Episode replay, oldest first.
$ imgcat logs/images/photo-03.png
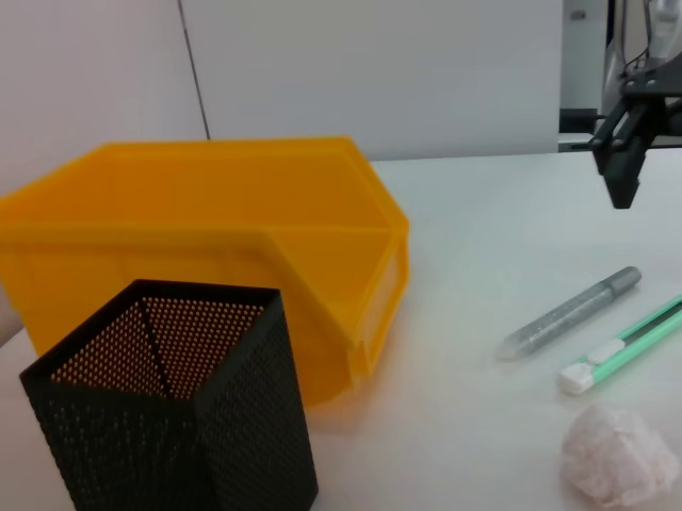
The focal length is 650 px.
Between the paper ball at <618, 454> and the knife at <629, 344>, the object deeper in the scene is the knife.
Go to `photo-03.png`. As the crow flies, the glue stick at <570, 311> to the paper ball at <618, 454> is 13.8 cm.
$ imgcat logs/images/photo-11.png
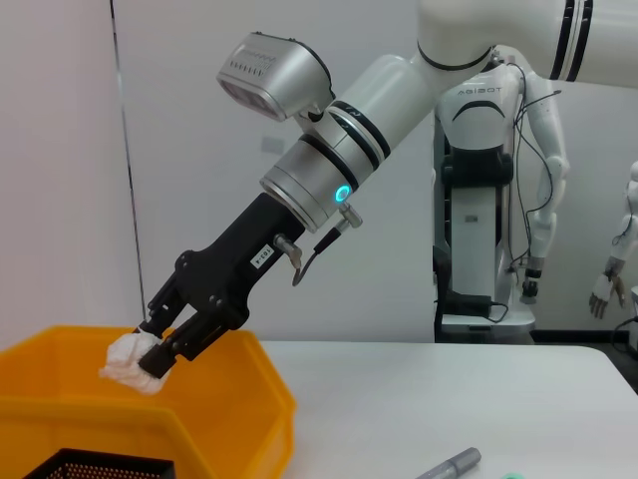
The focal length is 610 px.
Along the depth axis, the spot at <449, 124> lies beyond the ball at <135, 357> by 181.6 cm.
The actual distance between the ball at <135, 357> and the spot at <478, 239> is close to 217.3 cm.
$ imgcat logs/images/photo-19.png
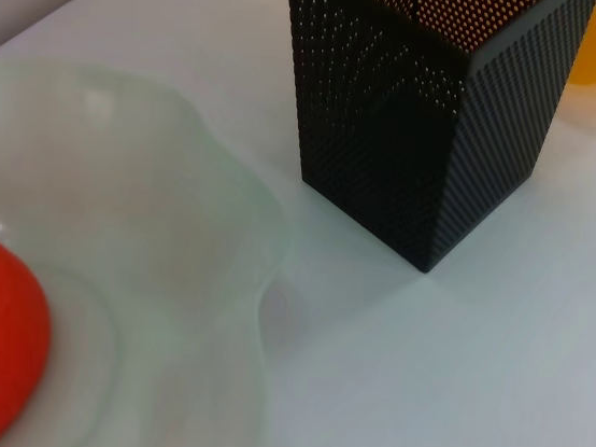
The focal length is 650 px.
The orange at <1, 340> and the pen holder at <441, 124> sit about 15.5 cm from each other.
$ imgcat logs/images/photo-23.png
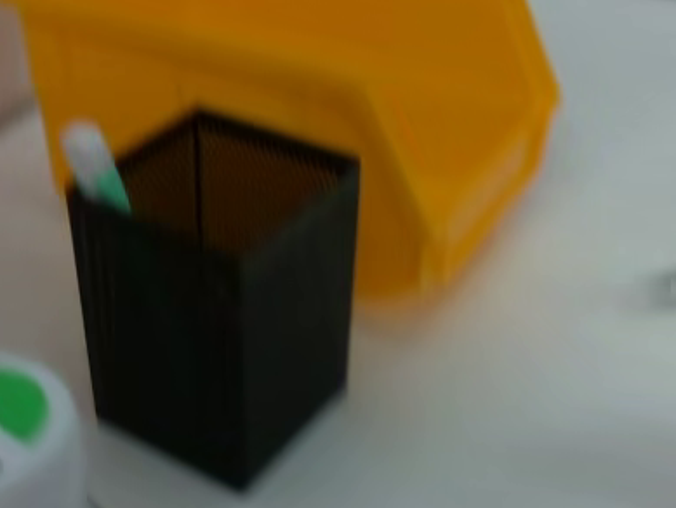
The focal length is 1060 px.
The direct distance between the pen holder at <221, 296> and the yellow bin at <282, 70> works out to 11.5 cm.
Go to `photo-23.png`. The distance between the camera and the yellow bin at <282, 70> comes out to 40.1 cm.
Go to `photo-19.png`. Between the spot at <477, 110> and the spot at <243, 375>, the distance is 12.0 cm.
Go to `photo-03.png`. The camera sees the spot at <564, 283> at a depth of 45.0 cm.
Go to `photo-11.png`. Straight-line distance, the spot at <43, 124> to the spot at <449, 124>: 182.4 cm.
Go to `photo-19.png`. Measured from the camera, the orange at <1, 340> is 21.4 cm away.
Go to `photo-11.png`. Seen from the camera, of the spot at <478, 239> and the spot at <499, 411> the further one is the spot at <478, 239>.
